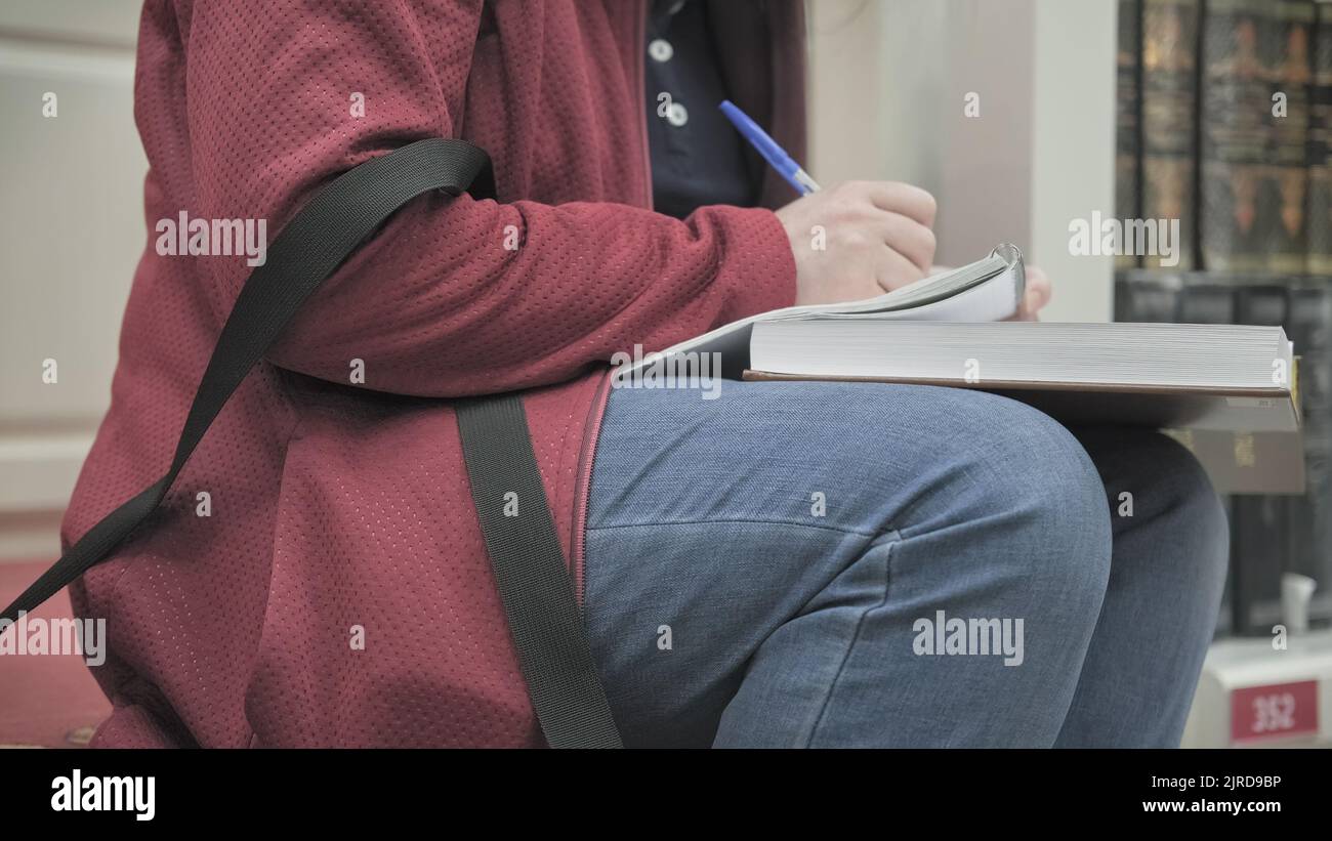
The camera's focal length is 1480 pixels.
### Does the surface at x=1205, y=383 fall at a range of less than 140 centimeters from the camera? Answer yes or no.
yes

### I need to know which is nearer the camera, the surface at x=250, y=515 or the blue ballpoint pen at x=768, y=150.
the surface at x=250, y=515

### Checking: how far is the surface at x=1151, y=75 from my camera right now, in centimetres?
roughly 135.1 centimeters

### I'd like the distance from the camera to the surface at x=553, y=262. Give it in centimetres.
roughly 74.4 centimeters

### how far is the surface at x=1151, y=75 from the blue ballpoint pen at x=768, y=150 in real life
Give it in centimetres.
roughly 54.6 centimeters

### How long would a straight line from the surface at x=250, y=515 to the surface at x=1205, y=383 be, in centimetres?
roughly 47.4 centimeters

